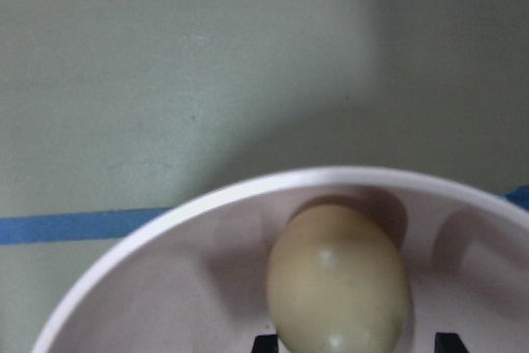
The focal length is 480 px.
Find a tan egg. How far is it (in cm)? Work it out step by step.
Position in the image: (336, 289)
Opposite edges: (269, 258), (406, 326)
Size in the image = √((406 - 269)² + (326 - 258)²) = 153 px
True size ≈ 4.8 cm
Depth = focal length · true size / size in the image = 480 · 4.8 / 153 = 15.1 cm
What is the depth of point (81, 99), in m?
0.160
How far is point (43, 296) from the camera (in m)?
0.176
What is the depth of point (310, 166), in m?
0.165
